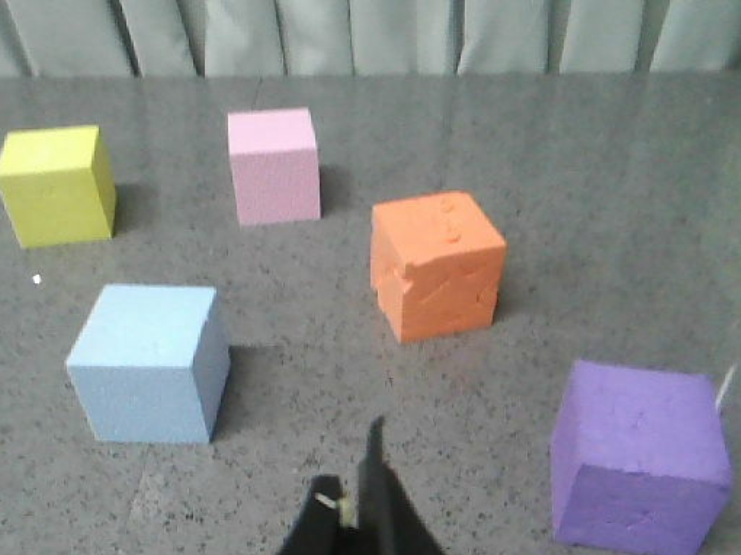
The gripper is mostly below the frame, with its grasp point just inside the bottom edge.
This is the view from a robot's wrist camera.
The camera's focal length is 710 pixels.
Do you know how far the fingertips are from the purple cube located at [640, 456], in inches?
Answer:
8.1 inches
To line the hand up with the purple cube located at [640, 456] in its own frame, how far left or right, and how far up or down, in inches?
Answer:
4.5 inches right, then 3.0 inches down
